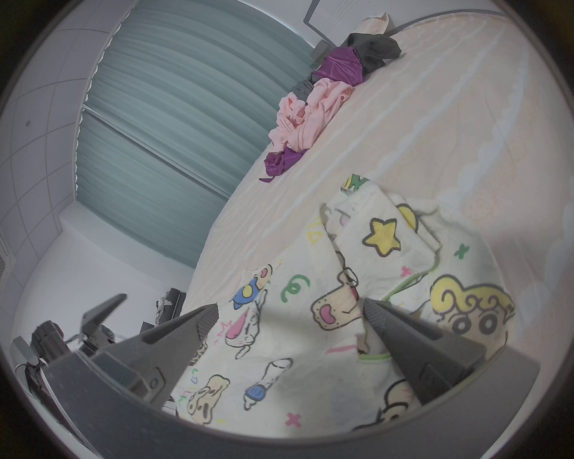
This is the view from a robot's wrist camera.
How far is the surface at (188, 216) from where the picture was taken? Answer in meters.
1.824 m
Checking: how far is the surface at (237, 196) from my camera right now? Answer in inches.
36.2 in
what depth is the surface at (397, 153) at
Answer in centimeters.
11.9 cm
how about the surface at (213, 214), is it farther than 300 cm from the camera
no
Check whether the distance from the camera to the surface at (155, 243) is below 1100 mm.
no
